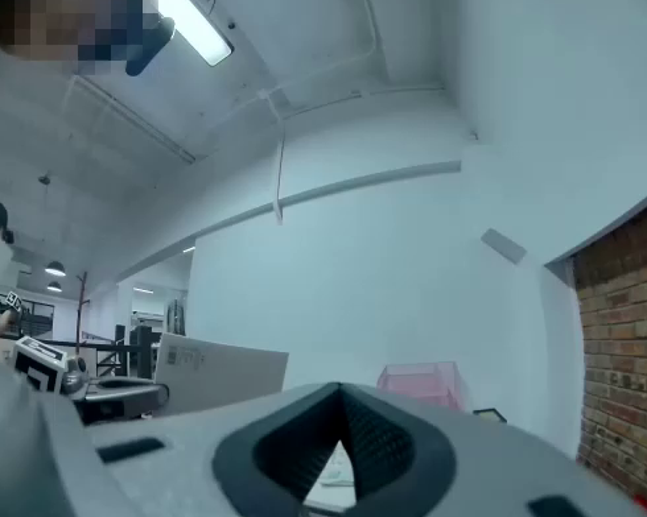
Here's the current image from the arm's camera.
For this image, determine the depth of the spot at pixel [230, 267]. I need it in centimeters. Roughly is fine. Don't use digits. one hundred forty-six centimetres
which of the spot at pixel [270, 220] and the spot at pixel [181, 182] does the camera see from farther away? the spot at pixel [181, 182]
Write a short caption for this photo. A wide-angle view from a gripper looks up past a pale wall in a room with a high ceiling and a brick section on the right.
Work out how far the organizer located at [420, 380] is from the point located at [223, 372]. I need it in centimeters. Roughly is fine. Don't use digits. eighty-three centimetres
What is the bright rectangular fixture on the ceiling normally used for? Lighting the room
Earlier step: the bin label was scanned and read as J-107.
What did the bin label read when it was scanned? The bin label read J-107.
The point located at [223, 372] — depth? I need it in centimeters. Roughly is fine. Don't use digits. twenty-four centimetres
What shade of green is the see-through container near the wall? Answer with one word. Pink
